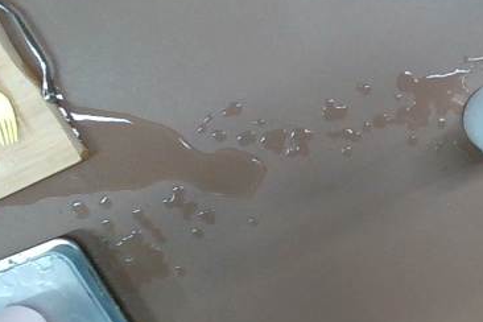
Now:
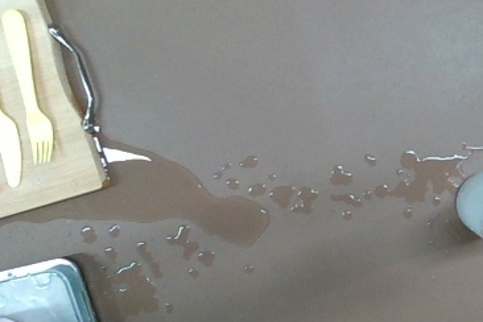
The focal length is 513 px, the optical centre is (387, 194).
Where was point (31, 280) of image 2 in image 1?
[32, 265]
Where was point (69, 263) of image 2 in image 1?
[67, 242]
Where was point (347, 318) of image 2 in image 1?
[364, 257]
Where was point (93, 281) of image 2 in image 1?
[97, 256]
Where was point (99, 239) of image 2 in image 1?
[93, 212]
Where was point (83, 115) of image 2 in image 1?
[41, 84]
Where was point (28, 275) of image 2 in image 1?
[28, 260]
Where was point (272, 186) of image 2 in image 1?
[262, 132]
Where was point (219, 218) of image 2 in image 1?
[213, 173]
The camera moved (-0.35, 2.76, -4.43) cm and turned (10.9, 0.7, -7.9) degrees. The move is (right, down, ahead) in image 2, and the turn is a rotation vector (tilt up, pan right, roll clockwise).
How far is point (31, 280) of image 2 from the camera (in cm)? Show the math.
Match in image 1: (32, 265)
Lens distortion: too large to triangulate
Depth by eye ≈ 55.2 cm
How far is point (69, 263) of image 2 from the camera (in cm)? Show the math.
Match in image 1: (67, 242)
Lens distortion: small
With the camera's turn undone = (67, 242) rotated by (-10.9, -0.7, 7.9) degrees = (38, 296)
Shift in y = 296 - 263 = 33 px
Pixels from centre = 296 - 194 = 102 px
Depth = (focal length * move down - pixels from centre * move ahead) / shift = (513 * 2.76 - 102 * (-4.43)) / 33 = (1415.88 - (-451.86)) / 33 = 1867.74 / 33 = 56.6 cm
